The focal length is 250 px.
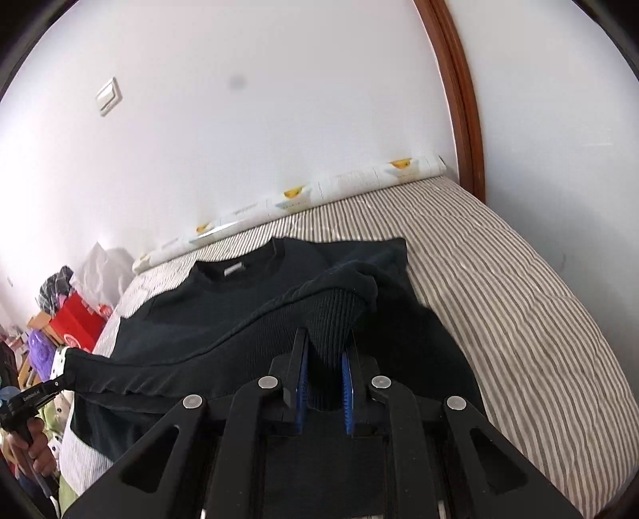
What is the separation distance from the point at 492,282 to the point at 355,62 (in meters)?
0.447

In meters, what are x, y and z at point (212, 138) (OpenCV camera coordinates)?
(-0.239, -0.284, 0.437)

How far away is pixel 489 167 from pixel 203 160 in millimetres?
623

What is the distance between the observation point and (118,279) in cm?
59.1

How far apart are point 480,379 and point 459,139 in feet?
1.589

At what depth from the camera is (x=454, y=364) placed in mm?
174

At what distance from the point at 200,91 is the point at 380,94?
0.368 meters

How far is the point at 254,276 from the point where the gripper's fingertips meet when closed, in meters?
0.263

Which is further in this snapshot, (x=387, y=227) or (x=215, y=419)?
(x=387, y=227)

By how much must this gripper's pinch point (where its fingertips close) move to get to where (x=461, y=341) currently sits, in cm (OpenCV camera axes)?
(13.5, 3.3, 8.2)

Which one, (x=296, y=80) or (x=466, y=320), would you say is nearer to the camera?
(x=466, y=320)

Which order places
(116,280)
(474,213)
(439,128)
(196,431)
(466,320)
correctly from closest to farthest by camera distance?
(196,431) → (466,320) → (474,213) → (439,128) → (116,280)

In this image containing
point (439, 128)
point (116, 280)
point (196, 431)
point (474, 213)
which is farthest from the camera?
point (116, 280)

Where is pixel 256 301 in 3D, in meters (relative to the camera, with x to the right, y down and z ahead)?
(-0.090, 0.041, 0.324)

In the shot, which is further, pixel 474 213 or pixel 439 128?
pixel 439 128

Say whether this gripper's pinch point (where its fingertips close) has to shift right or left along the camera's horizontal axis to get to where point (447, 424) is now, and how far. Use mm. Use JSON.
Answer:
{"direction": "right", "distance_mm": 36}

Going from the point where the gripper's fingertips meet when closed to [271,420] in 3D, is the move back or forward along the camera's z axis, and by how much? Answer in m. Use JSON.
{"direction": "back", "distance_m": 0.066}

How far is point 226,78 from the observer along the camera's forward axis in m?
0.354

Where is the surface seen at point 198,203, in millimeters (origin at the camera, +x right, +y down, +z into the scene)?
(-304, -165, 531)

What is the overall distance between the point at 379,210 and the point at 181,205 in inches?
18.48

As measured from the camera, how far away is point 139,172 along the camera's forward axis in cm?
46.2

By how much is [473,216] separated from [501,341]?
23.6 centimetres

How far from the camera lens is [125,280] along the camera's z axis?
0.610 m

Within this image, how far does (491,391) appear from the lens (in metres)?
0.160

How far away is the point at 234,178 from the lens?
0.499 m

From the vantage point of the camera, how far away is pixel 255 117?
1.364 feet

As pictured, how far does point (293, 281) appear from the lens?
33.1 cm
